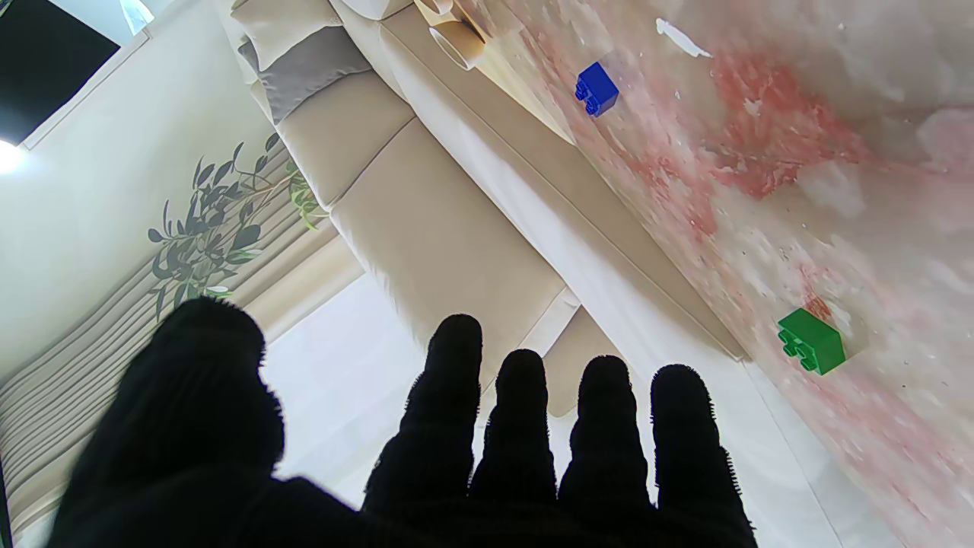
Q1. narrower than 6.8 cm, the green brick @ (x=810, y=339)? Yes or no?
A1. yes

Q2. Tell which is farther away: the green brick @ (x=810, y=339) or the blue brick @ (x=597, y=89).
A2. The blue brick lies farther out.

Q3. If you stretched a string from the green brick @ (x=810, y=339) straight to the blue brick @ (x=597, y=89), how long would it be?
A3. 24.4 cm

